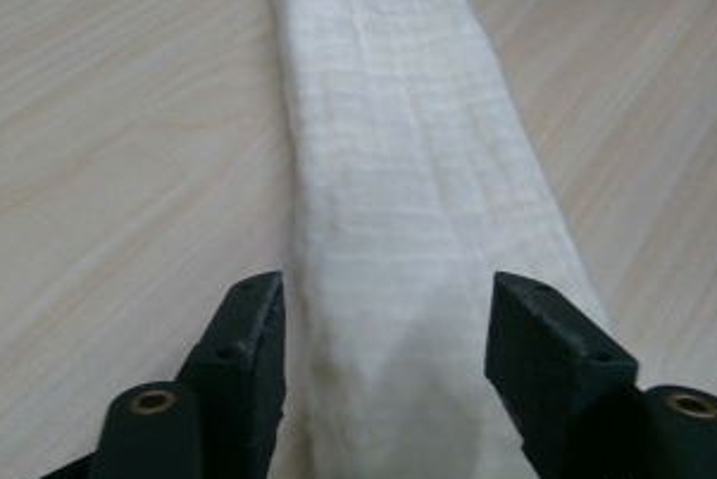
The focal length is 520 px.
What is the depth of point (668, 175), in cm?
17.8
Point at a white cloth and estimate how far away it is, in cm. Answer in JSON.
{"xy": [429, 213], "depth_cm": 16.1}
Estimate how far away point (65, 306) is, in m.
0.140
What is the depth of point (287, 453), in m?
0.127
